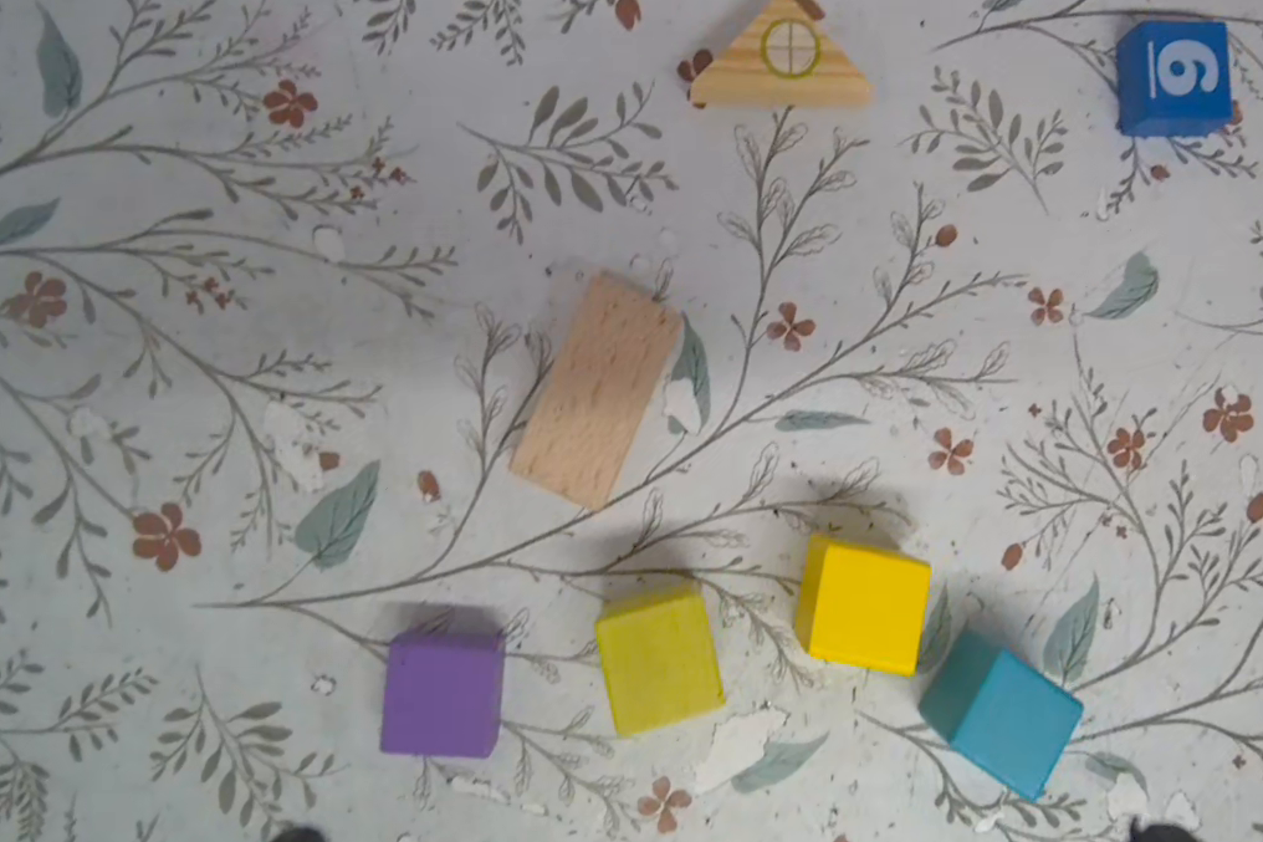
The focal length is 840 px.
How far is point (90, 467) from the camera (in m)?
0.248
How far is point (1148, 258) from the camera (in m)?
0.276
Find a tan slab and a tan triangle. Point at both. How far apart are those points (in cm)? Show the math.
Tan slab: pixel (596, 391), depth ≈ 24.6 cm
Tan triangle: pixel (782, 52), depth ≈ 25.7 cm
Difference across the image ≈ 11.1 cm
Depth difference = 25.7 - 24.6 = 1.1 cm
Distance = sqrt(difference across the image^2 + depth difference^2) = sqrt(11.1^2 + 1.1^2) = 11.2 cm
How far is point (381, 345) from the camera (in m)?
0.257
